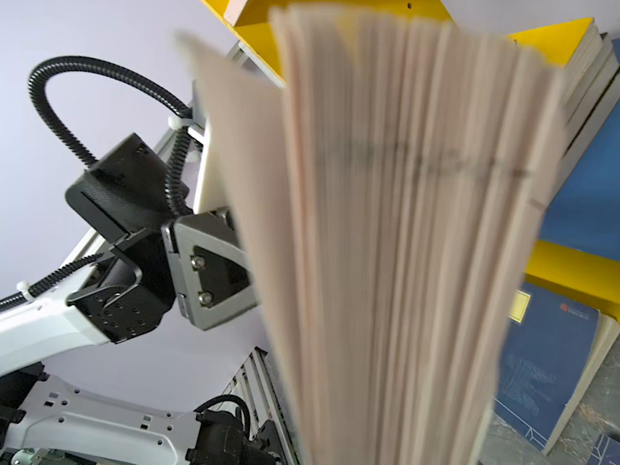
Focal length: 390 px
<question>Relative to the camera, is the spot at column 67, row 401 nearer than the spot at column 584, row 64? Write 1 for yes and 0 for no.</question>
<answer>0</answer>
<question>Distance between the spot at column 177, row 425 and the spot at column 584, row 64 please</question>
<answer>56.8 centimeters</answer>
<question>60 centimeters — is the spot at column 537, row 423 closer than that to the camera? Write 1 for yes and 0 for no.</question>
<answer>1</answer>
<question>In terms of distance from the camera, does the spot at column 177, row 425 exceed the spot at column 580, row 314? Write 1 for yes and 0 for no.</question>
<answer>1</answer>
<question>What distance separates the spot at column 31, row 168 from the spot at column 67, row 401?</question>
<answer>40.5 centimeters</answer>
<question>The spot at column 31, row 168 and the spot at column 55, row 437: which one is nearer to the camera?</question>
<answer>The spot at column 55, row 437</answer>
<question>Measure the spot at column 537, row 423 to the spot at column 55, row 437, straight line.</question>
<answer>50.1 centimeters</answer>
